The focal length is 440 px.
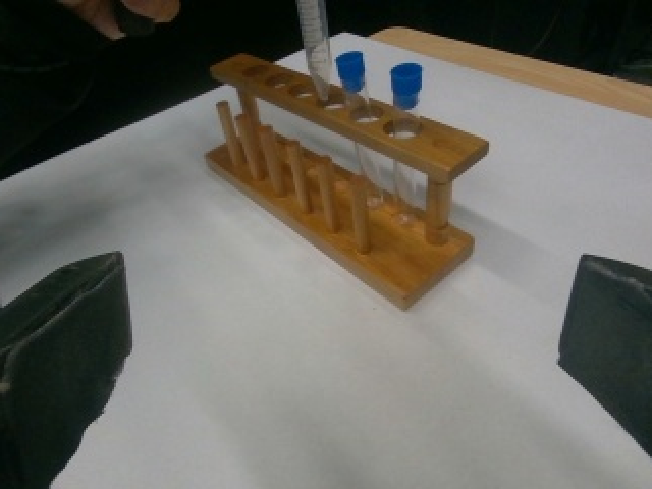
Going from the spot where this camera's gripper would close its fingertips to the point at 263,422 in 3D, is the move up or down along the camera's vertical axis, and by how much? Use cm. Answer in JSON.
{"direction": "down", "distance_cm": 8.7}

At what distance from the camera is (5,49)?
0.264 meters

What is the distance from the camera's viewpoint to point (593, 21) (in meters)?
1.415

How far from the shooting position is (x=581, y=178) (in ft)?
1.121

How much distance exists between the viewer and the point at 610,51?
1.448 metres

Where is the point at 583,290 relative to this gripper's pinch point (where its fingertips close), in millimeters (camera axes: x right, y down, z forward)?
(44, 2, -31)

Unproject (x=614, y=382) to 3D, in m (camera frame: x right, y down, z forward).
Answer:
(0.049, 0.023, 0.078)

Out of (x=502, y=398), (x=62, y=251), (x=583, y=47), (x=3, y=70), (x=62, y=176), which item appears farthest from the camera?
(x=583, y=47)

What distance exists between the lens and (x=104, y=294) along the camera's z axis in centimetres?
7.5

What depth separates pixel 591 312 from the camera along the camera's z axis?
0.081 metres

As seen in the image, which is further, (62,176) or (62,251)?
(62,176)

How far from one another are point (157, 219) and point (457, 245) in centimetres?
23.9

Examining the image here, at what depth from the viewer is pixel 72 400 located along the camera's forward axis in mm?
66

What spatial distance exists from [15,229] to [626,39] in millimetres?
1767

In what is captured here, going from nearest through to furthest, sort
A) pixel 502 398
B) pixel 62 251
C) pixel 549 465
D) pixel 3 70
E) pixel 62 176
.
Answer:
pixel 549 465 < pixel 502 398 < pixel 3 70 < pixel 62 251 < pixel 62 176

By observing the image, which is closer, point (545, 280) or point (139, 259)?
point (545, 280)

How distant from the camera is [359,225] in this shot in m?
0.273

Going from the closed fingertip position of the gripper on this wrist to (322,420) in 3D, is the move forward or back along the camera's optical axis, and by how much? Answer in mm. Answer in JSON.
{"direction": "forward", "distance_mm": 114}

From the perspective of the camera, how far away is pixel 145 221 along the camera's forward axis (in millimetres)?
363

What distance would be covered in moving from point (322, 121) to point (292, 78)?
66 millimetres

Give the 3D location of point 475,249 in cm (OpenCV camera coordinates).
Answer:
(9.9, 0.3, 30.2)

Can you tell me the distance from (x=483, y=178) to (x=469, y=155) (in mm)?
130

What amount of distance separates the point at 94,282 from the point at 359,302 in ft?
0.711

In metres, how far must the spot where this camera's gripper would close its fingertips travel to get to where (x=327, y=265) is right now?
0.192

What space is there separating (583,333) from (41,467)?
91 millimetres

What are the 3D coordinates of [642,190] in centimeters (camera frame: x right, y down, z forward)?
(22.3, -3.8, 32.5)

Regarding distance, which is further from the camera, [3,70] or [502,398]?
[3,70]
